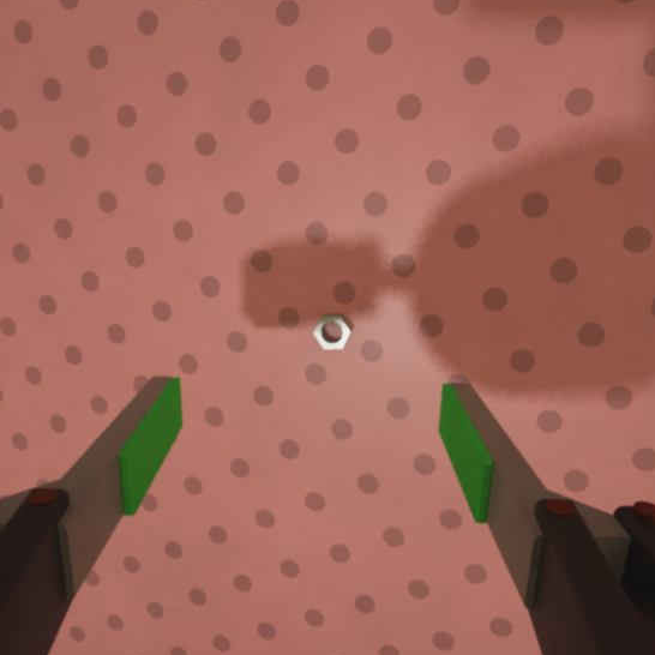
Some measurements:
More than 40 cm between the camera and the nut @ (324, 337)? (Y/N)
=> N
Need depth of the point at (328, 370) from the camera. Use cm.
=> about 23.0 cm
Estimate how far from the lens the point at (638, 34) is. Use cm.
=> about 18.2 cm
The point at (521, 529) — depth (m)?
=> about 0.100 m
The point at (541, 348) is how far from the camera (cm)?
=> about 20.9 cm
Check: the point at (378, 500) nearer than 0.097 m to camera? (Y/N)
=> N
